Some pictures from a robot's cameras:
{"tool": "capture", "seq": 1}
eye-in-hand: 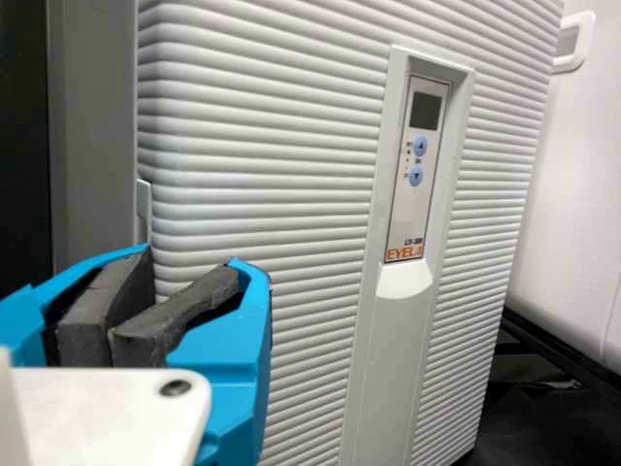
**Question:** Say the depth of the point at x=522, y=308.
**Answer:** Approx. 17.1 inches.

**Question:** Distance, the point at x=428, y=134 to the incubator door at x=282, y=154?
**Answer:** Approx. 4.4 inches.

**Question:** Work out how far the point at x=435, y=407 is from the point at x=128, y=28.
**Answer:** Approx. 13.6 inches.

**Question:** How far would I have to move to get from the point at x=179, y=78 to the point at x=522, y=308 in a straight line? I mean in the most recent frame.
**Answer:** Approx. 15.5 inches.

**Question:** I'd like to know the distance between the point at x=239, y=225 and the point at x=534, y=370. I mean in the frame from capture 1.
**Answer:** Approx. 23.4 inches.

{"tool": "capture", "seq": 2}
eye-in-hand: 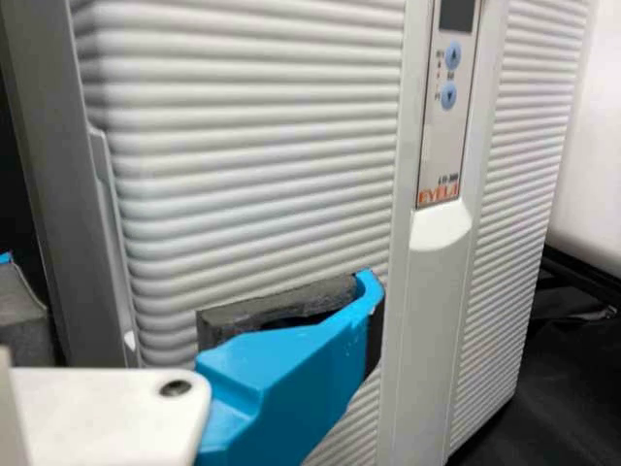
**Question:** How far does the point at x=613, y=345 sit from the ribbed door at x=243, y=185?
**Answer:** Approx. 21.5 inches.

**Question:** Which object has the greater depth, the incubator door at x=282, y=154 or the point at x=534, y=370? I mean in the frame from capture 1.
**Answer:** The point at x=534, y=370.

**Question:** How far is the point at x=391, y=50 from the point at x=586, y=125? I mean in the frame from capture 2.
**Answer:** Approx. 9.4 inches.

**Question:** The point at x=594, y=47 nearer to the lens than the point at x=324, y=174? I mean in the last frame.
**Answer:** No.

